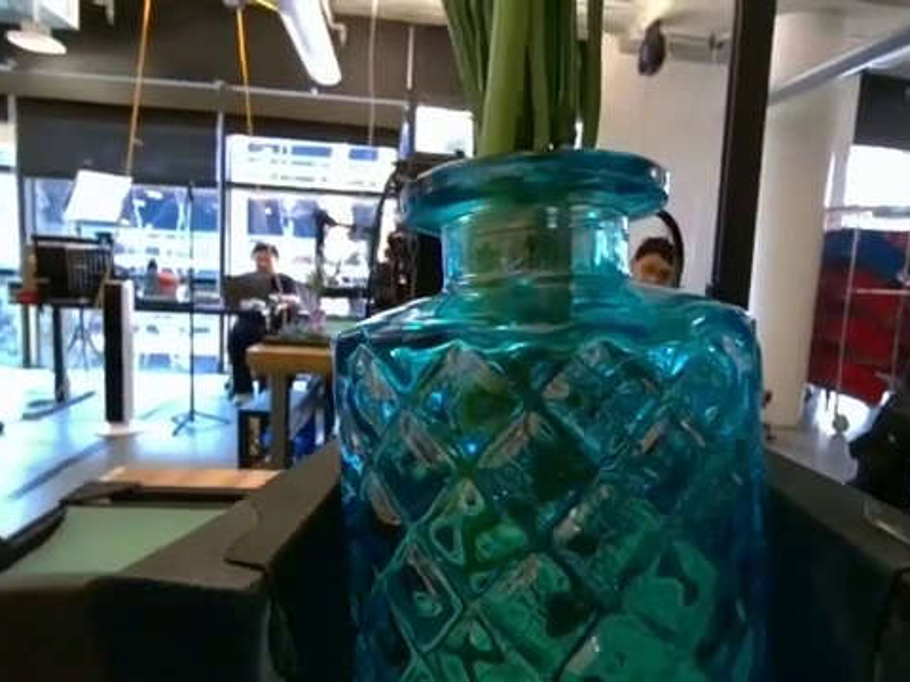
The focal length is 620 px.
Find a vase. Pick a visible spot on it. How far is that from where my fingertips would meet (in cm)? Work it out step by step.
Where the fingertips would meet: pixel (541, 454), depth ≈ 11.0 cm
Vase: pixel (546, 391), depth ≈ 7.2 cm
Forward = object depth - fingertip depth = 7.2 - 11.0 = -3.8 cm
Right of the fingertips ≈ -0.3 cm
Down from the fingertips ≈ -1.4 cm
Straight-line distance = √(forward² + right² + down²) = √((-3.8)² + (-0.3)² + (-1.4)²) = 4.1 cm
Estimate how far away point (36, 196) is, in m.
3.849
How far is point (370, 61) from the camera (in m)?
4.041
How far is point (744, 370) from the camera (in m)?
0.079
